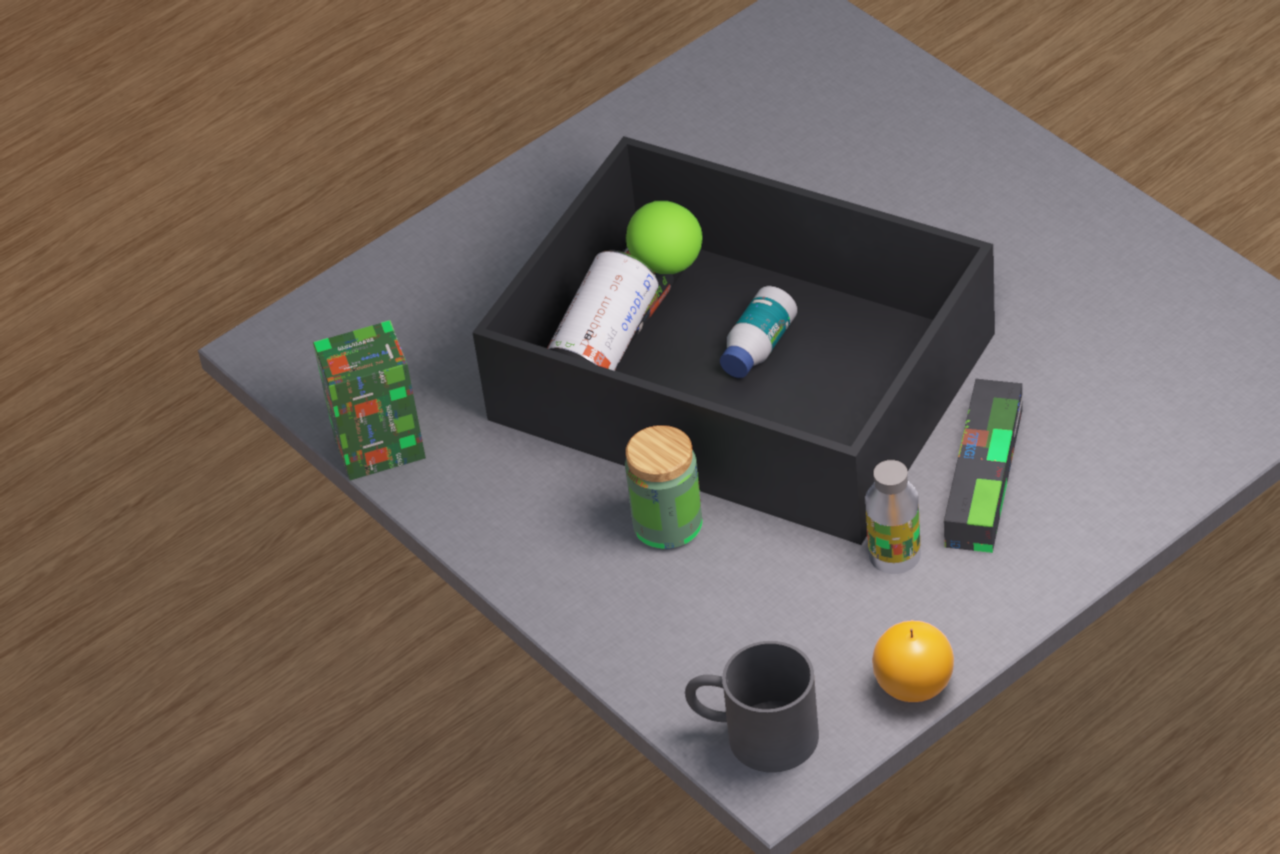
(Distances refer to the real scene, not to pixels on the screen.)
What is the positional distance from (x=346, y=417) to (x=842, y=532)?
1.563 ft

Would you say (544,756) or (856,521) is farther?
(544,756)

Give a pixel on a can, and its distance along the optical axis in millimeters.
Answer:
[606,310], 3213 millimeters

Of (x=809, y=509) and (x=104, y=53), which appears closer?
(x=809, y=509)

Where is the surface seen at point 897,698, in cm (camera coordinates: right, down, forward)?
(22.6, 23.8, 298.6)

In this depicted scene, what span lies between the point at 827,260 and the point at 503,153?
3.982ft

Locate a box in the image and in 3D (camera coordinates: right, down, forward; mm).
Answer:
[983,466], at (317, 36, 3137)

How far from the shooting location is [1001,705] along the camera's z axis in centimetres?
377.1

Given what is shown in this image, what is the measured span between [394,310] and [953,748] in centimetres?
82.3

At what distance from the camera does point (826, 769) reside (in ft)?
9.71

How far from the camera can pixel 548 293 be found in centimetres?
330.5

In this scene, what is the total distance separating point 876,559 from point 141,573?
1222 mm

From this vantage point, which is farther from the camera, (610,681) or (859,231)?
(859,231)

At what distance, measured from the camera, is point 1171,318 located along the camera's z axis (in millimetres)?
3301

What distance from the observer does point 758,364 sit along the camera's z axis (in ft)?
10.84

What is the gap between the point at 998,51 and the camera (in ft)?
14.88

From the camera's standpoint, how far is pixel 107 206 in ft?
14.69

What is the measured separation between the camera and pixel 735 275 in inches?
133.54

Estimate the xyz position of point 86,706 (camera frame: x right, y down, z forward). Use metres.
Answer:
(-0.632, 0.319, 3.887)
